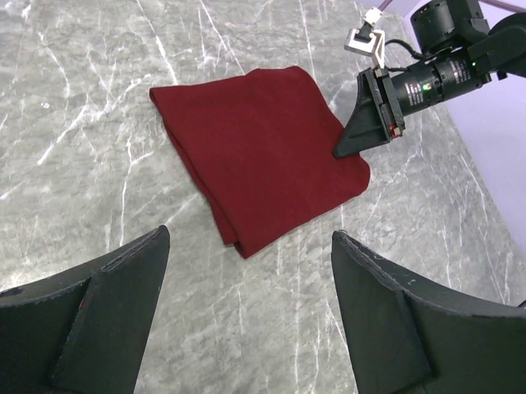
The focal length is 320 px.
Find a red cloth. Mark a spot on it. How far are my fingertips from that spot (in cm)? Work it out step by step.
Where the fingertips would meet: at (249, 237), depth ≈ 14.9 cm
Red cloth: at (255, 135), depth ≈ 42.4 cm
Forward = object depth − fingertip depth = 42.4 − 14.9 = 27.5 cm
Right of the fingertips ≈ -0.3 cm
Down from the fingertips ≈ -10.1 cm
Distance = √(forward² + right² + down²) = √(27.5² + (-0.3)² + (-10.1)²) = 29.3 cm
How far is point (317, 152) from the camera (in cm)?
46.2
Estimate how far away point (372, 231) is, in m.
0.48
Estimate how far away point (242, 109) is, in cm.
42.2
